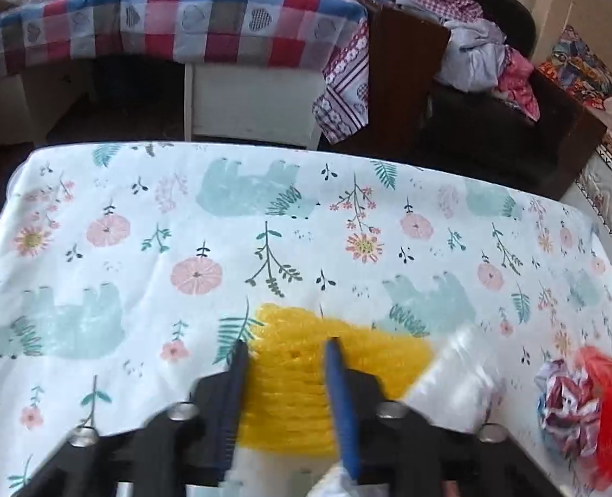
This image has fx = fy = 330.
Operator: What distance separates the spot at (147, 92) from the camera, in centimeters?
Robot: 112.4 centimeters
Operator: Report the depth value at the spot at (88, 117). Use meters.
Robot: 0.988 meters
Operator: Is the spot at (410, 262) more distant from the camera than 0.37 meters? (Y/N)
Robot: N
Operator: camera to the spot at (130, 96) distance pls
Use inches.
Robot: 44.2 inches
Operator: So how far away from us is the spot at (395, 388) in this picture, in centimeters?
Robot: 11.8 centimeters
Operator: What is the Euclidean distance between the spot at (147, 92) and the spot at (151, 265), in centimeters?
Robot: 129.1 centimeters
